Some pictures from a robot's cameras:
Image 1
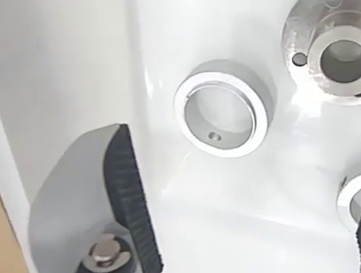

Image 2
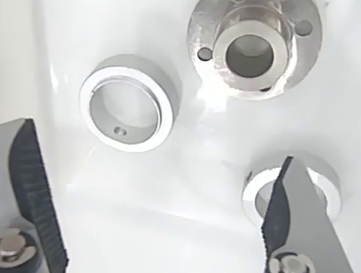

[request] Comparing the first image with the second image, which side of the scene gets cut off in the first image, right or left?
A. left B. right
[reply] B
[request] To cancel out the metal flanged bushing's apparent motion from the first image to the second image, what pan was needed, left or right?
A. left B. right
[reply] A
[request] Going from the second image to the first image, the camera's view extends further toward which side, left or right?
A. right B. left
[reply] B
